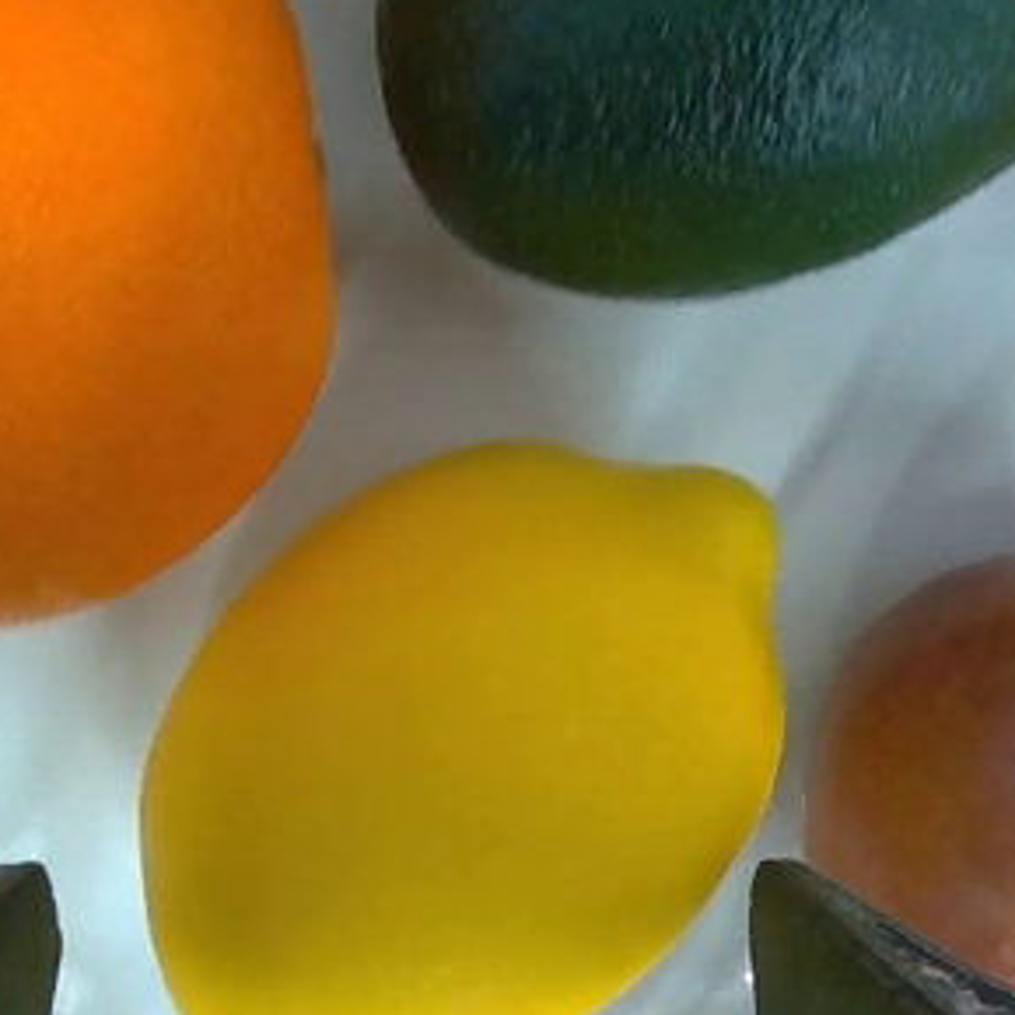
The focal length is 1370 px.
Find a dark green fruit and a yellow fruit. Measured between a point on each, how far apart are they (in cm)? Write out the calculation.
Dark green fruit: pixel (670, 82), depth ≈ 11.8 cm
Yellow fruit: pixel (460, 764), depth ≈ 14.7 cm
Offset in the image plane ≈ 6.3 cm
Depth offset = 14.7 - 11.8 = 2.9 cm
Total distance = √(offset in the image plane² + depth offset²) = √(6.3² + 2.9²) = 6.9 cm
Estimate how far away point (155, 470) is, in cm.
12.1
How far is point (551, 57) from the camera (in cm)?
11.7
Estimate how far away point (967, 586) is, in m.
0.181
